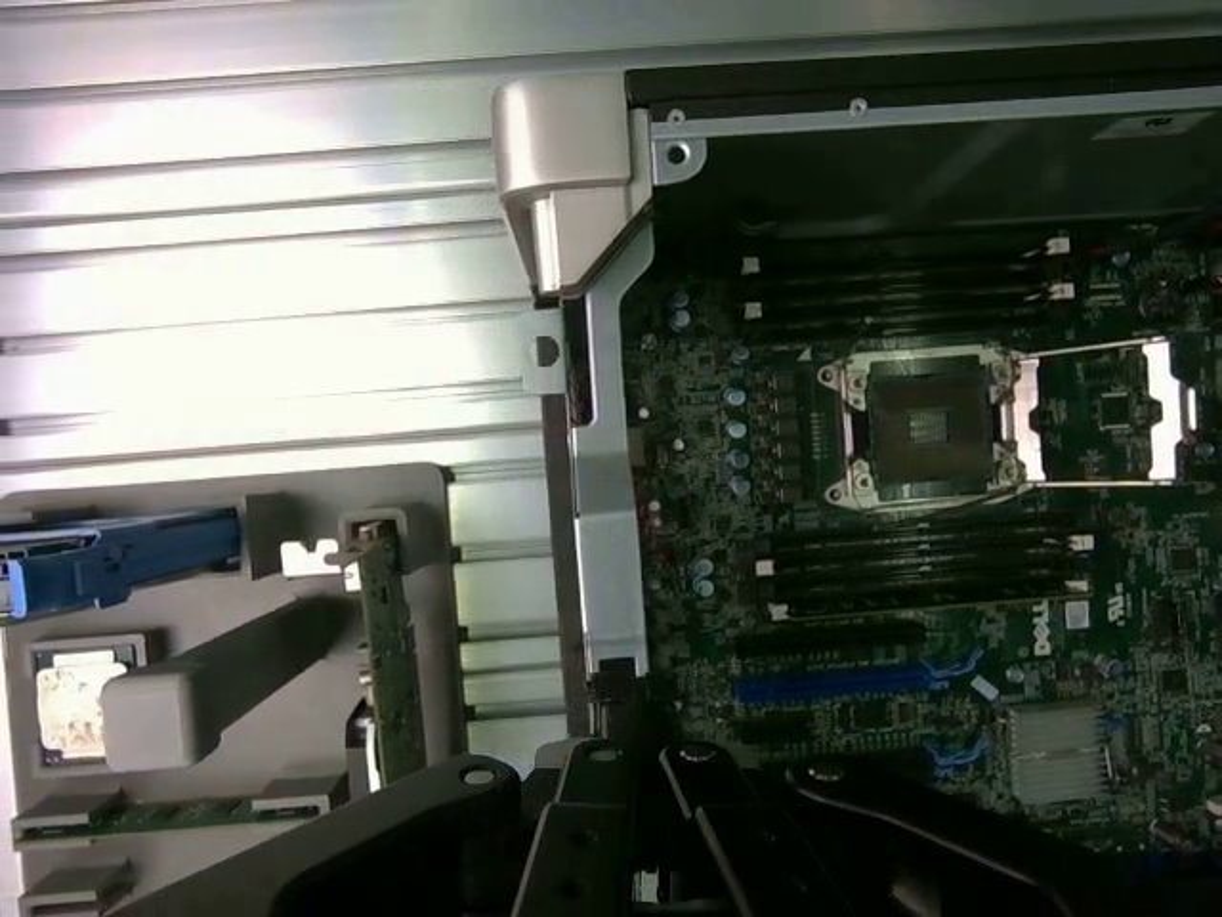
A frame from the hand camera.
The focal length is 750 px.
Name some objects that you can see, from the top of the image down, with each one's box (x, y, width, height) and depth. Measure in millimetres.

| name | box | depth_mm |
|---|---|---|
| computer chassis with motherboard | [495, 36, 727, 822] | 353 |
| green circuit board | [622, 225, 600, 627] | 352 |
| gray foam tray | [0, 464, 466, 432] | 367 |
| blue plastic bracket | [0, 510, 241, 111] | 219 |
| green circuit board | [351, 523, 75, 260] | 311 |
| green circuit board | [13, 793, 310, 57] | 352 |

